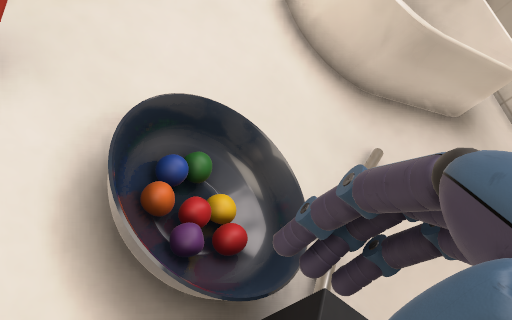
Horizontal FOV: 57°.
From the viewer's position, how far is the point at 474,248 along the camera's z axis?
0.102 metres

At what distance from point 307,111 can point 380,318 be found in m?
0.248

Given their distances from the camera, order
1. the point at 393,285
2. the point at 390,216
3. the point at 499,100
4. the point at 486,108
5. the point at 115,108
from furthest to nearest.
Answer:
the point at 499,100
the point at 486,108
the point at 393,285
the point at 115,108
the point at 390,216

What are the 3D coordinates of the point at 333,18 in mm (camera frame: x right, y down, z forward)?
(103, -188, 626)

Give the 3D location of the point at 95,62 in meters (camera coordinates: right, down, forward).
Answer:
(-0.139, -0.084, 0.406)

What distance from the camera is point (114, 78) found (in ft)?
1.345

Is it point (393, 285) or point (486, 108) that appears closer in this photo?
point (393, 285)

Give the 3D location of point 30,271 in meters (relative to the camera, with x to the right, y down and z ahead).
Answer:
(-0.137, 0.068, 0.286)

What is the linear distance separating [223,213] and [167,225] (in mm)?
44

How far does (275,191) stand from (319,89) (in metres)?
0.247

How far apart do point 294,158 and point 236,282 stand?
18.9 centimetres

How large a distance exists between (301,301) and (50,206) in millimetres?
179

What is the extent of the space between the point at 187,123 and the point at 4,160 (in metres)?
0.140

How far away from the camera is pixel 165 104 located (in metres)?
0.366

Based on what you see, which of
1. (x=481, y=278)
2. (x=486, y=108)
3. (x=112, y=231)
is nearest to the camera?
(x=481, y=278)

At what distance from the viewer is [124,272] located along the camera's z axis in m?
0.322

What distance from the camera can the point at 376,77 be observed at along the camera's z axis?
663 mm

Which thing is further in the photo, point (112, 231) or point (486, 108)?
point (486, 108)

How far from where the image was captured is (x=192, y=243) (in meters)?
0.330

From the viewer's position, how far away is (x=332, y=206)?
0.190m

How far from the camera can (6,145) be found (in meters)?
0.319

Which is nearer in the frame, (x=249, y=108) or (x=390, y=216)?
(x=390, y=216)

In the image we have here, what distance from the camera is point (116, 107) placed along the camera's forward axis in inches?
15.52
